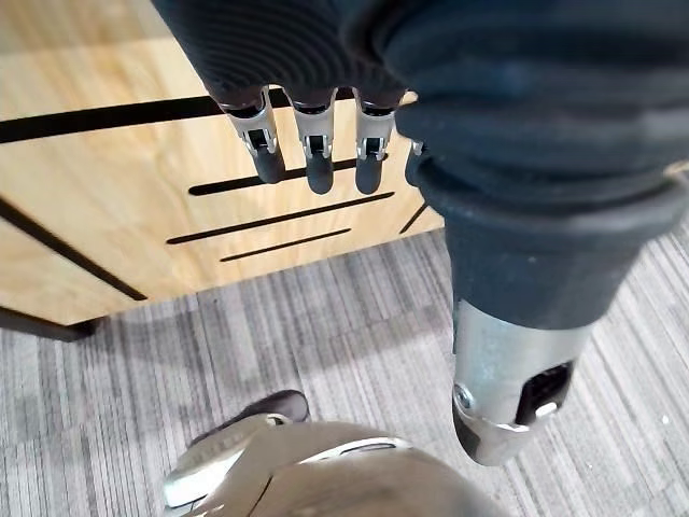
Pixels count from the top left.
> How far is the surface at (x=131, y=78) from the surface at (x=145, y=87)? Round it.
0.01 m
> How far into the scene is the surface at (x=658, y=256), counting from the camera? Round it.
0.88 m
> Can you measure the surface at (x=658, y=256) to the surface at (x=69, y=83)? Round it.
1.21 m
